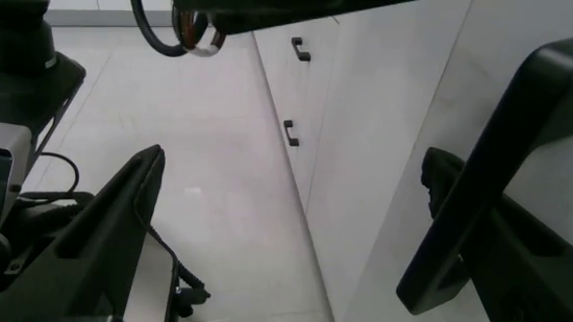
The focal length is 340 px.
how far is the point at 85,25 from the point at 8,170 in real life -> 1867 mm
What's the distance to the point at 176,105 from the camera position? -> 1332 mm
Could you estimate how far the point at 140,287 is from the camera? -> 508 mm
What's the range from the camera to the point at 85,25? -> 1890 mm
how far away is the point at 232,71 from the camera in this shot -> 1576 mm
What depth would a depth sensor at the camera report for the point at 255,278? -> 773 mm
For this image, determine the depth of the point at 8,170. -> 401 mm
